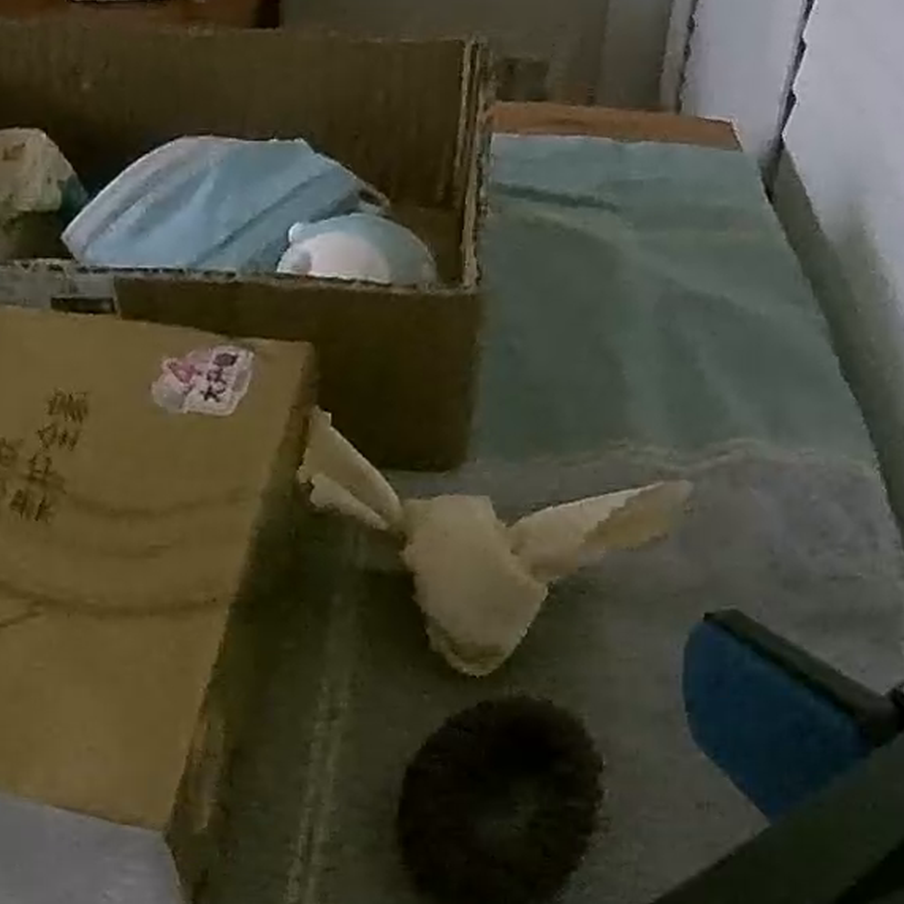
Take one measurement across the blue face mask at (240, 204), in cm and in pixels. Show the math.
True span: about 8.0 cm
Opposite edges: (90, 200), (353, 208)
Span in the image = sqrt((353 - 90)^2 + (208 - 200)^2) = 263 px
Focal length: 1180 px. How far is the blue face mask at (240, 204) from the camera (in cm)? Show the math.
Distance = focal length * true span / span in the image = 1180 * 8.0 / 263 = 35.9 cm
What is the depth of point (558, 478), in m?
0.31
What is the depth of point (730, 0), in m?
0.77
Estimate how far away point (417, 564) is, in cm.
25.8
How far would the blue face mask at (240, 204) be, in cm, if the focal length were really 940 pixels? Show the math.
Distance = focal length * true span / span in the image = 940 * 8.0 / 263 = 28.6 cm
